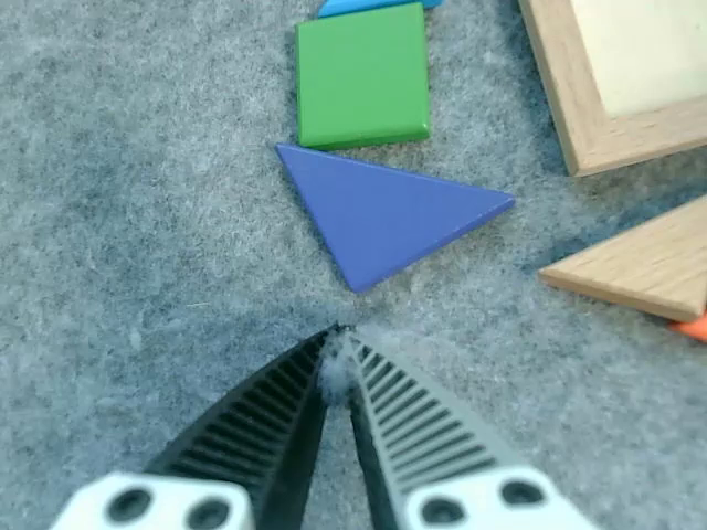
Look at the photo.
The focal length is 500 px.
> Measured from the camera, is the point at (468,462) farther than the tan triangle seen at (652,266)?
No.
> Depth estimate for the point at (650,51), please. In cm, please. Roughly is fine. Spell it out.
Twelve centimetres.
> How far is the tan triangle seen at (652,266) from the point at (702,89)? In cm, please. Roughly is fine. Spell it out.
Five centimetres.
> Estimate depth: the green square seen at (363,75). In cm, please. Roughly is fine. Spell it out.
Thirteen centimetres.
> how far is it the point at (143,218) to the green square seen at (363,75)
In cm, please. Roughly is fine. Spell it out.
Eight centimetres.
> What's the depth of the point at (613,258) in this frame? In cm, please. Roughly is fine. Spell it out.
Eleven centimetres.
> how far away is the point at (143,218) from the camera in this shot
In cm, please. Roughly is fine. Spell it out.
Fifteen centimetres.
